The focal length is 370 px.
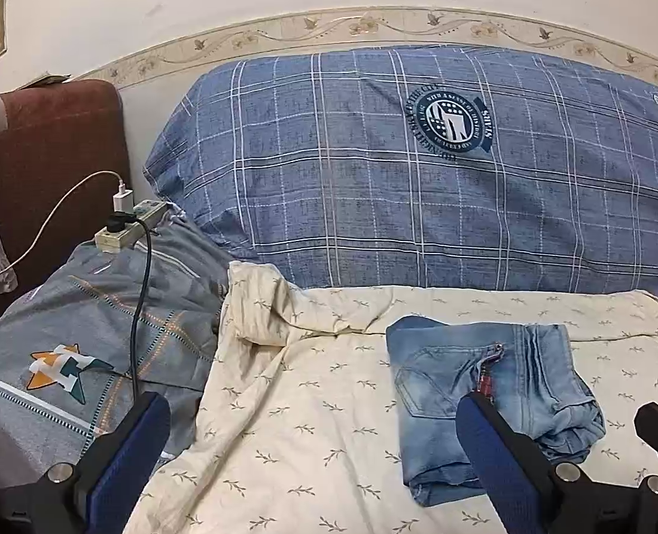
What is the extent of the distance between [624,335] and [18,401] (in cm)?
81.1

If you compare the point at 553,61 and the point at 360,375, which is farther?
the point at 553,61

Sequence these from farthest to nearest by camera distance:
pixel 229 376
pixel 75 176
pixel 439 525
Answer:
pixel 75 176
pixel 229 376
pixel 439 525

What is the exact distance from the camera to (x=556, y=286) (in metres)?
0.574

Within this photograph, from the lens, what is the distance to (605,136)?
1.734 feet

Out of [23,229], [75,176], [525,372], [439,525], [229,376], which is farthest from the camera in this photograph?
[75,176]

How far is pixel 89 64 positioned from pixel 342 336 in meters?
1.116

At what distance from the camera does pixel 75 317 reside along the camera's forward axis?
389 mm

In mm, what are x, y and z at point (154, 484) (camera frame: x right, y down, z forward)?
(-166, 207, 278)

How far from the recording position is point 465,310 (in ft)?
1.816

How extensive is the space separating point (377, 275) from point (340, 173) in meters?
0.185

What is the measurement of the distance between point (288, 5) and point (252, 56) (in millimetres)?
166

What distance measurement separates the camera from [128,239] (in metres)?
0.576

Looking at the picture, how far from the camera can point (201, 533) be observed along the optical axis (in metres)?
0.261

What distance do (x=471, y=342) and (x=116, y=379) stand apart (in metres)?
0.412

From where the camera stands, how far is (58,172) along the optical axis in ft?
2.172

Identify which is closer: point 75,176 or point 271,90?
point 271,90

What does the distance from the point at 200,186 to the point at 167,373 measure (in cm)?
37.9

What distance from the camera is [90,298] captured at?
424 millimetres

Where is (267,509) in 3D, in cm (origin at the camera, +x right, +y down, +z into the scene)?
(-5.7, 23.1, 29.1)

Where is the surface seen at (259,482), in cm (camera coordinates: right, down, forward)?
(-6.9, 21.6, 31.8)

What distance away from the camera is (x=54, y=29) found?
30.68 inches

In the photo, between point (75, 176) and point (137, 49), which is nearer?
point (75, 176)
